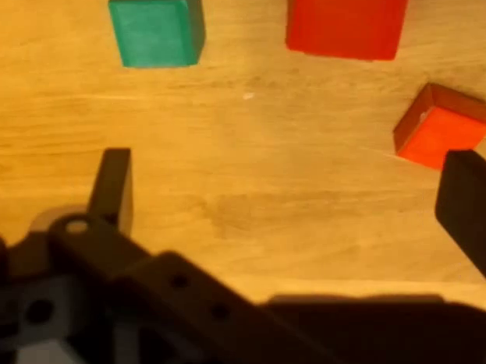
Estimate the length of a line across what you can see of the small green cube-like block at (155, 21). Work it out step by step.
Real size ≈ 3.8 cm
Edge pixels: (113, 24), (203, 18)
Apparent size = √((203 − 113)² + (24 − 18)²) = 90 px
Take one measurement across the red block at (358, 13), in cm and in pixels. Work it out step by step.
Real size ≈ 4.0 cm
Edge pixels: (292, 3), (403, 20)
Apparent size = √((403 − 292)² + (20 − 3)²) = 112 px
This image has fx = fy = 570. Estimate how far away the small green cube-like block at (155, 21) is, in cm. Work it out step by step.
Depth = focal length × real size / apparent size = 570 × 3.8 / 90 = 24.1 cm
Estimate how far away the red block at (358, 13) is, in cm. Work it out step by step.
Depth = focal length × real size / apparent size = 570 × 4.0 / 112 = 20.4 cm
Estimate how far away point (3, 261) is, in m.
0.104
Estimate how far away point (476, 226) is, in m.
0.142
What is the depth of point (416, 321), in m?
0.091
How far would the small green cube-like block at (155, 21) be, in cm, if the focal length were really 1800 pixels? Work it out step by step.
Depth = focal length × real size / apparent size = 1800 × 3.8 / 90 = 76.0 cm
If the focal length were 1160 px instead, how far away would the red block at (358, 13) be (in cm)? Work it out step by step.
Depth = focal length × real size / apparent size = 1160 × 4.0 / 112 = 41.4 cm
